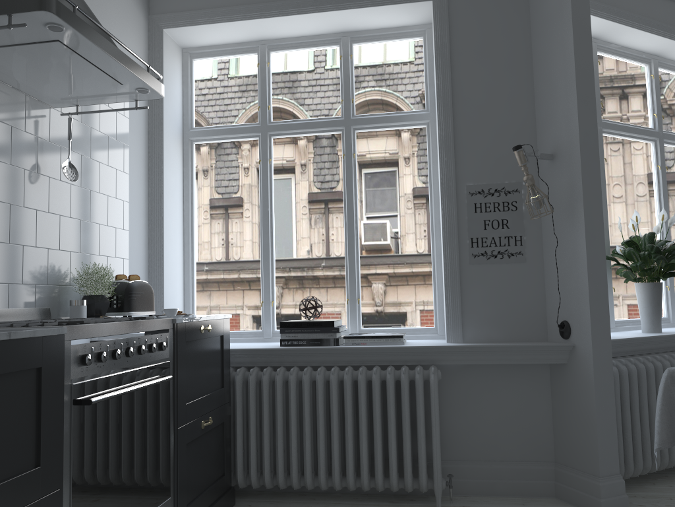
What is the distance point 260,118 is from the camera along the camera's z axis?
3945 millimetres

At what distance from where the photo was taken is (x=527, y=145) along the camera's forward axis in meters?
3.34

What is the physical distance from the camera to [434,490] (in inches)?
121

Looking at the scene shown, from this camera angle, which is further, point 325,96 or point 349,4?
point 325,96

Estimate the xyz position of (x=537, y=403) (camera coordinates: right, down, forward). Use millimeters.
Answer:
(1106, 829, 3231)

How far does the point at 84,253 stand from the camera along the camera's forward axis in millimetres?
2963

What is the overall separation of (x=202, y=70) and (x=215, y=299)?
1.60m

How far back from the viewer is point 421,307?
3717 millimetres

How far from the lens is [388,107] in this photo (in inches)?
152

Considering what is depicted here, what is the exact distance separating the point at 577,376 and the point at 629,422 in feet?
1.61

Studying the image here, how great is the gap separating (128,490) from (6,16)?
5.50 feet

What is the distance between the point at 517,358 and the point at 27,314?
240 cm

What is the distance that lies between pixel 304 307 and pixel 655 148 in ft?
9.43

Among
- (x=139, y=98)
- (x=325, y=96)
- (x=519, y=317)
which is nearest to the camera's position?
(x=139, y=98)

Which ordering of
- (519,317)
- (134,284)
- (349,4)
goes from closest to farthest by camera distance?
(134,284)
(519,317)
(349,4)

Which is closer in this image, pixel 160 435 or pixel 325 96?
pixel 160 435

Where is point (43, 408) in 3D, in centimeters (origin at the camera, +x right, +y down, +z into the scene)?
(-85, 45, 168)

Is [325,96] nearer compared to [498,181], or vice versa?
[498,181]

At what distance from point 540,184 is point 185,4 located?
2.48 metres

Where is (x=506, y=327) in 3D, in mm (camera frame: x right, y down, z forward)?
(951, 413, 3287)

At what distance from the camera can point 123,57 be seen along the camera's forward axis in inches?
90.9

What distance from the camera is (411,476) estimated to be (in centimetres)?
309

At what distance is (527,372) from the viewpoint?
3250 millimetres
